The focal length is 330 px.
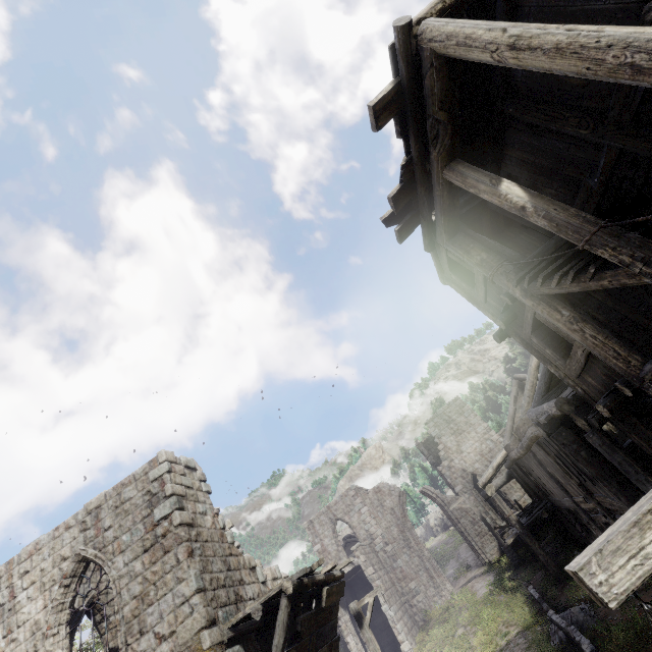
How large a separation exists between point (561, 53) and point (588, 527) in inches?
665

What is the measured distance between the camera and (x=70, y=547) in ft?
31.3

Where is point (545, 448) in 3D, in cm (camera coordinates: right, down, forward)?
(779, 436, 1157)

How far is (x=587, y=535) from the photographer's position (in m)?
14.3

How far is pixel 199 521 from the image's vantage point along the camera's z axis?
388 inches

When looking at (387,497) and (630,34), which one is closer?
(630,34)

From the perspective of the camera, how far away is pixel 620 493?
8516 mm

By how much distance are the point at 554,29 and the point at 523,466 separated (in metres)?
18.3

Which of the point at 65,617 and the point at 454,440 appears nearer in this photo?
the point at 65,617

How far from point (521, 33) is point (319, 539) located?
3416 centimetres

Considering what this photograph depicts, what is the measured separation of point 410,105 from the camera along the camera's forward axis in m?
6.00

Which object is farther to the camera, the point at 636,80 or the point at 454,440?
the point at 454,440

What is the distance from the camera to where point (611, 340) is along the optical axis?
5926 millimetres

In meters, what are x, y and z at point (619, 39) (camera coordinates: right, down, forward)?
(2.88, -2.81, 3.20)

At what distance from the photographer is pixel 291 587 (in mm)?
7941

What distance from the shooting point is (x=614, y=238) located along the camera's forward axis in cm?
454

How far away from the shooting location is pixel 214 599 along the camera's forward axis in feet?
27.4

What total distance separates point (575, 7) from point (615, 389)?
6858mm

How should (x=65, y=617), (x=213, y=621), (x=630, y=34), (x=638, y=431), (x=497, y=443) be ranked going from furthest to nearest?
(x=497, y=443) > (x=65, y=617) > (x=213, y=621) > (x=638, y=431) > (x=630, y=34)

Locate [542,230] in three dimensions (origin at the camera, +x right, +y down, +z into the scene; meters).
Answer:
(5.24, -2.30, 7.89)

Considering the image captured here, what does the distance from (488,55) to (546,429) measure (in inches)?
391

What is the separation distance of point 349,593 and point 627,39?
107ft

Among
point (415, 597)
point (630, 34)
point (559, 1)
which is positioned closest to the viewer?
point (630, 34)
